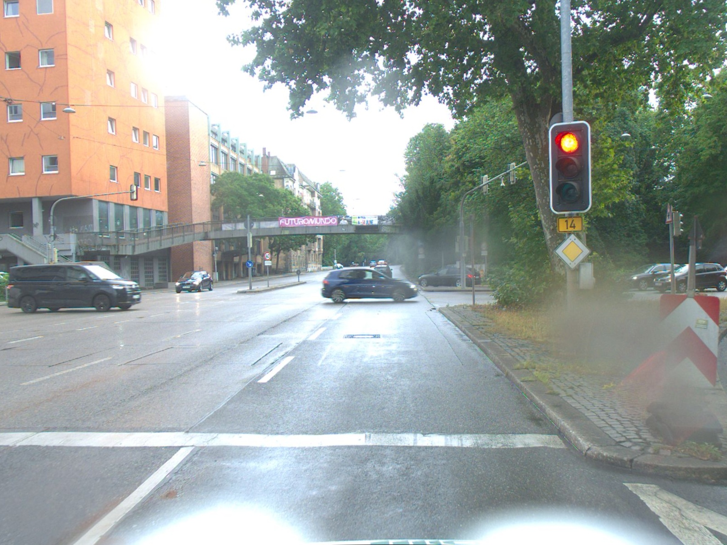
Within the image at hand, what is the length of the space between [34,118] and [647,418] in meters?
60.1

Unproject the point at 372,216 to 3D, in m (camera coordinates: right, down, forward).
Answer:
(1.00, -5.55, 76.39)

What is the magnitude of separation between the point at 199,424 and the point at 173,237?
6263cm

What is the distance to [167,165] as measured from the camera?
7997 centimetres

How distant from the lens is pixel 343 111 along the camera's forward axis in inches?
1052

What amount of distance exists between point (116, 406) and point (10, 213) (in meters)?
60.3

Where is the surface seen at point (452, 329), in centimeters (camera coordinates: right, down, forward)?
(214, 132, 1757)

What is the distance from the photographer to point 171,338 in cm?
1659

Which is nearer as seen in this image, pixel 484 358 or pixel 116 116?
pixel 484 358

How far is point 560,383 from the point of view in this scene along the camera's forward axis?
29.0 feet

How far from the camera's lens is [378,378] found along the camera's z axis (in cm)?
997

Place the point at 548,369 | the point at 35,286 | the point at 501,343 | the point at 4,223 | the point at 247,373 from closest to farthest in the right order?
the point at 548,369, the point at 247,373, the point at 501,343, the point at 35,286, the point at 4,223

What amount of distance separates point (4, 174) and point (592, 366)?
58.6m

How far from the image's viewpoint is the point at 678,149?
60.1 m

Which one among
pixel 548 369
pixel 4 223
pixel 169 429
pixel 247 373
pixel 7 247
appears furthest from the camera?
pixel 4 223

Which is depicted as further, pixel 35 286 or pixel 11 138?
pixel 11 138

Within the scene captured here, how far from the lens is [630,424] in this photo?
6280 millimetres

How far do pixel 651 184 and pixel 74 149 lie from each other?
50.1 metres

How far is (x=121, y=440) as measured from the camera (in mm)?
6567

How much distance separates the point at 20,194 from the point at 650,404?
2355 inches

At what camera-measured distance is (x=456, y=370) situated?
427 inches

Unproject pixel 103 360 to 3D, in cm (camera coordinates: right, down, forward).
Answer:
(-436, 142, 1250)

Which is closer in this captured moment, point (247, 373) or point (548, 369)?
point (548, 369)
